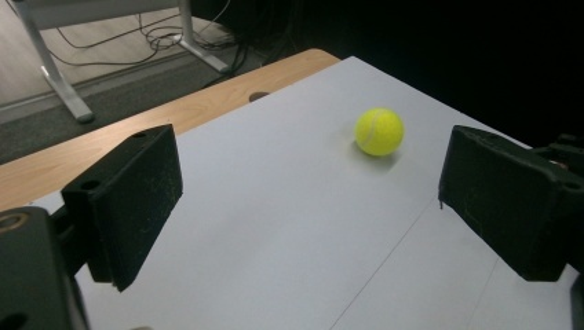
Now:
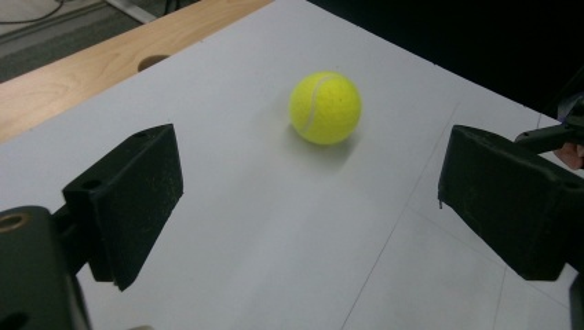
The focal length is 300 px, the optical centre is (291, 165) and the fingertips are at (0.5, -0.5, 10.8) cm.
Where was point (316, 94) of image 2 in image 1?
[375, 120]
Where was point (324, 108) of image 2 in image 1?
[379, 129]
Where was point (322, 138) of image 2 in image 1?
[376, 150]
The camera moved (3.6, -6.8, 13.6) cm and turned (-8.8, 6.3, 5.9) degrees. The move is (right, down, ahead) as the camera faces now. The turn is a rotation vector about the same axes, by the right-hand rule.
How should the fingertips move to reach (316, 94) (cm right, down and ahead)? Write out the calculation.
Match in image 1: (375, 120)
Lens distortion: small
Corrected for the turn = (375, 120) rotated by (8.8, -6.3, -5.9) degrees = (335, 66)
Parallax in y = 66 − 94 = -28 px
Pixels from centre = 66 − 165 = -99 px
Depth = (focal length × move down − pixels from centre × move ahead) ÷ parallax = (300 × (-6.8) − (-99) × 13.6) ÷ (-28) = (-2040 − (-1346.4)) ÷ (-28) = -693.6 ÷ (-28) = 24.8 cm
Right of the camera = (x − centre x) × depth ÷ focal length = (316 − 291) × 24.8 ÷ 300 = 2.1 cm
Down from the camera = (y − centre y) × depth ÷ focal length = (94 − 165) × 24.8 ÷ 300 = -5.9 cm
From the fingertips = (right, down, depth) − fingertips = (2.1, -5.9, 24.8) − (0.5, -0.5, 10.8) = (1.6, -5.4, 14.0) cm
Would closing now pinch that exact spot? no
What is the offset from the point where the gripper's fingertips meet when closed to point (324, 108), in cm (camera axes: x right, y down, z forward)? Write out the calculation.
Match in image 1: (379, 129)
Lens distortion: small
Corrected for the turn = (379, 129) rotated by (8.8, -6.3, -5.9) degrees = (340, 75)
Parallax in y = 75 − 108 = -33 px
Pixels from centre = 75 − 165 = -90 px
Depth = (focal length × move down − pixels from centre × move ahead) ÷ parallax = (300 × (-6.8) − (-90) × 13.6) ÷ (-33) = (-2040 − (-1224)) ÷ (-33) = -816 ÷ (-33) = 24.7 cm
Right of the camera = (x − centre x) × depth ÷ focal length = (324 − 291) × 24.7 ÷ 300 = 2.7 cm
Down from the camera = (y − centre y) × depth ÷ focal length = (108 − 165) × 24.7 ÷ 300 = -4.7 cm
From the fingertips = (right, down, depth) − fingertips = (2.7, -4.7, 24.7) − (0.5, -0.5, 10.8) = (2.2, -4.2, 13.9) cm
Would closing now pinch that exact spot? no
